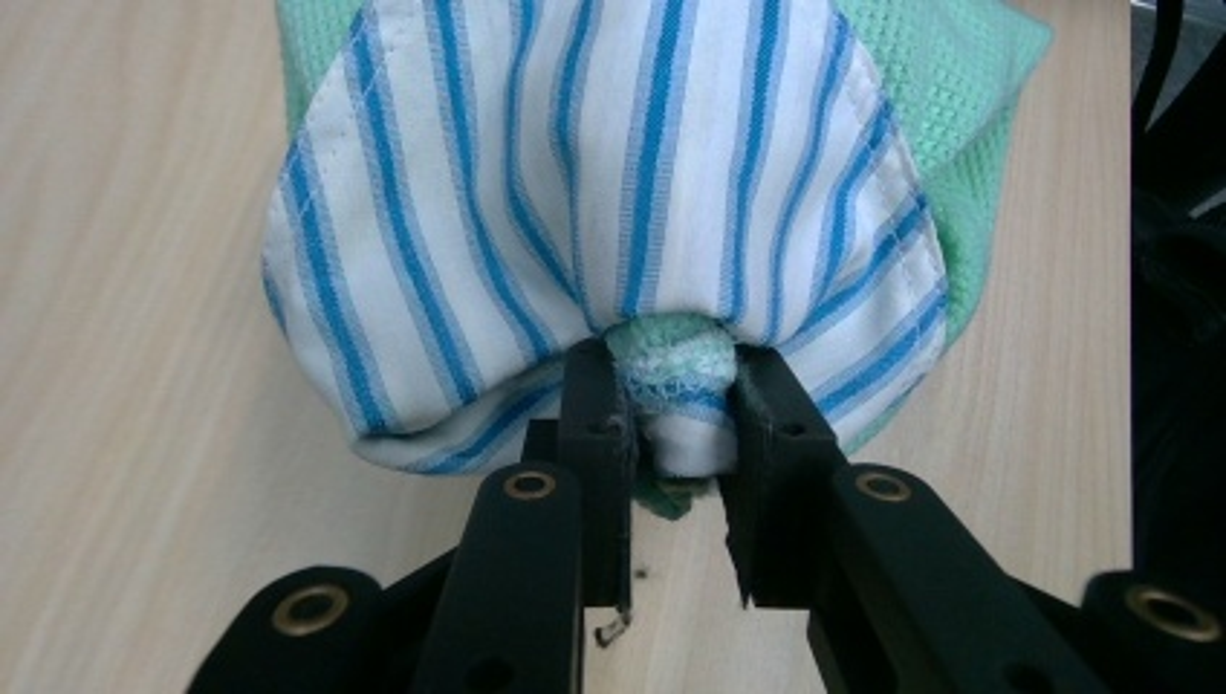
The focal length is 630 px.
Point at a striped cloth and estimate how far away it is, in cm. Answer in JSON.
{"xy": [579, 166], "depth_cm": 8.3}
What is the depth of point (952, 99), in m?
0.094
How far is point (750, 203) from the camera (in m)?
0.085
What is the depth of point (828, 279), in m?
0.092
